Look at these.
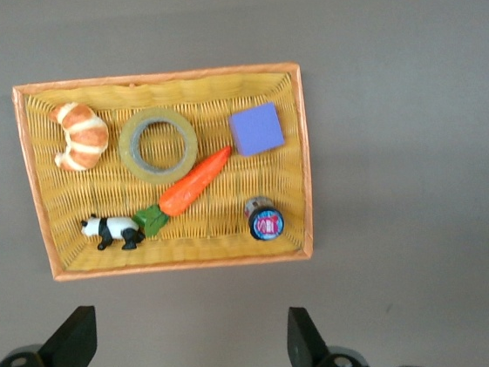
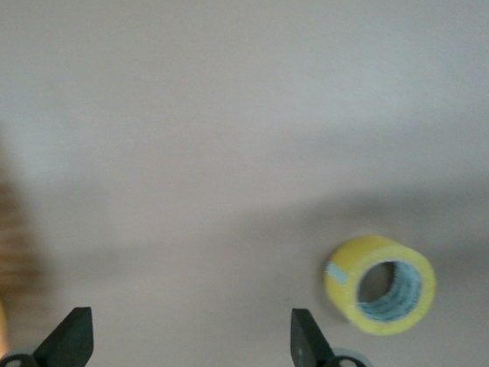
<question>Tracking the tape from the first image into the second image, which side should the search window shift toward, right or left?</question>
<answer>Right.</answer>
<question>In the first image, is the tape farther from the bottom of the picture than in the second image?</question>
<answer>Yes.</answer>
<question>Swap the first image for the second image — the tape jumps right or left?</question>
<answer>Right.</answer>
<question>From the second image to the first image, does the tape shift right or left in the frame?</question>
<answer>Left.</answer>
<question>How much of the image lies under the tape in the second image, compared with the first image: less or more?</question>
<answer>Less.</answer>
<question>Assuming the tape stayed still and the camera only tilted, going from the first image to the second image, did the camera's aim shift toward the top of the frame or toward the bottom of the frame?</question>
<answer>Toward the top of the frame.</answer>
